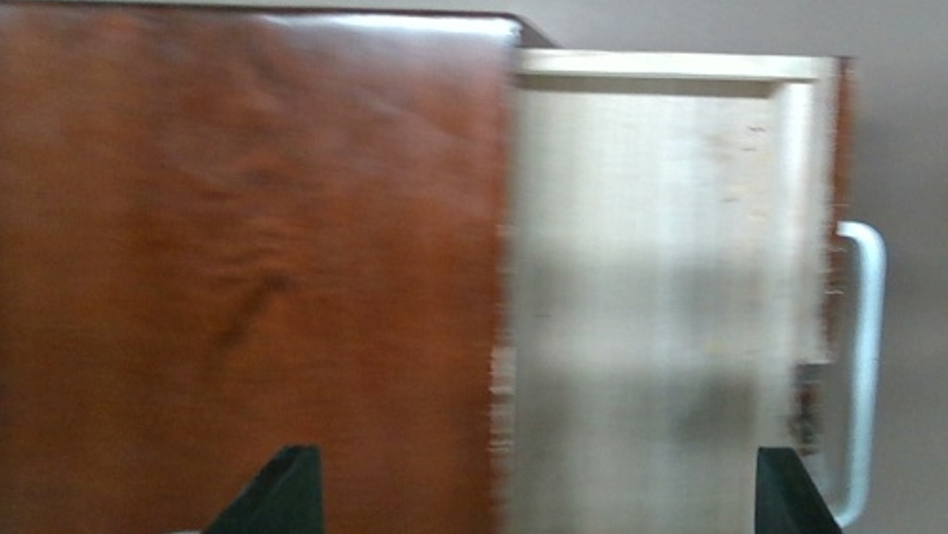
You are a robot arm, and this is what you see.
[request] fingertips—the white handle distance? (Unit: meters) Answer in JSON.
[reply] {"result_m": 0.282}
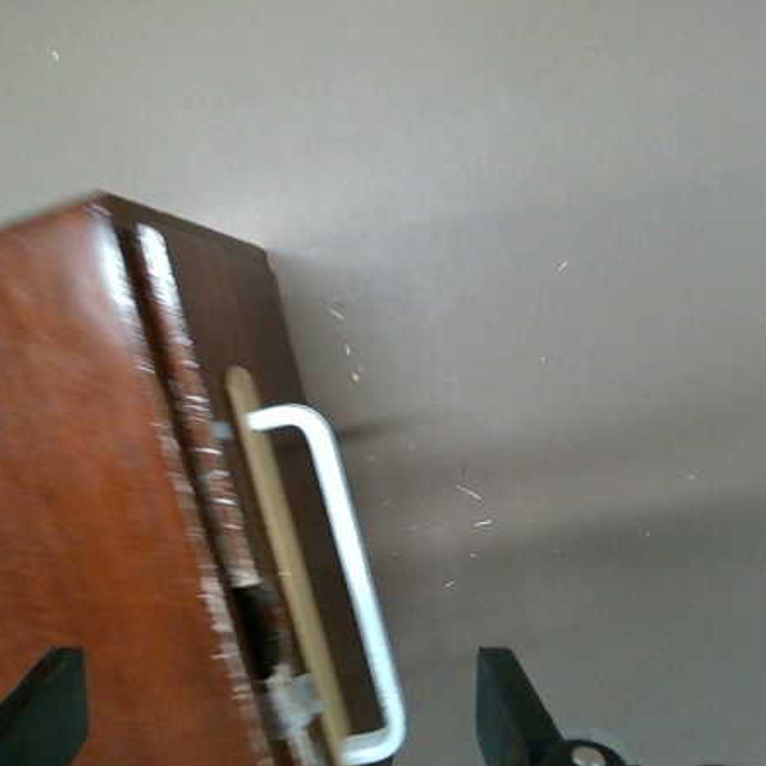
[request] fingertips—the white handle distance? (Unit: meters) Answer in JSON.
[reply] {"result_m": 0.147}
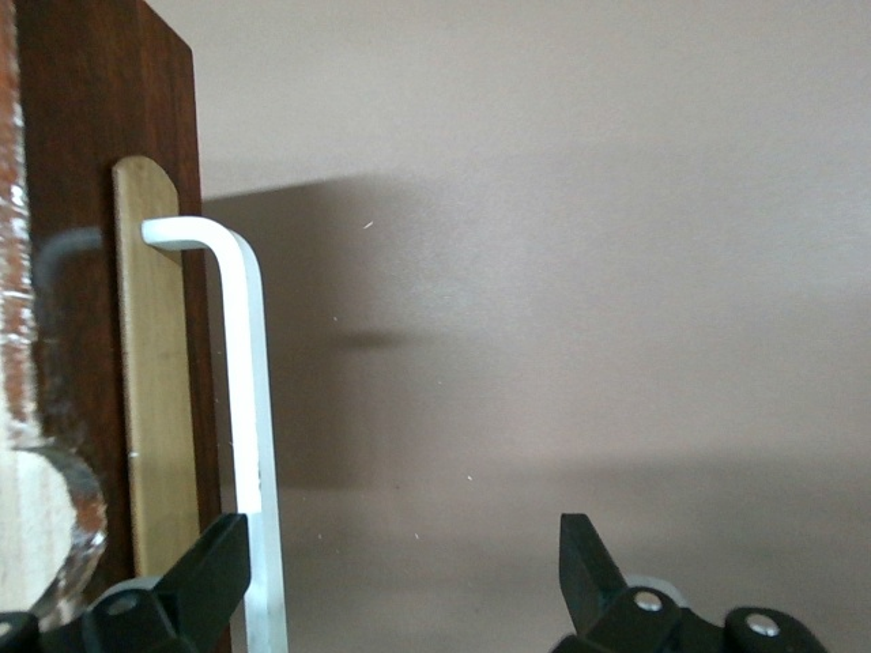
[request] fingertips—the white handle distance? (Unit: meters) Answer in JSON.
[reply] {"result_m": 0.114}
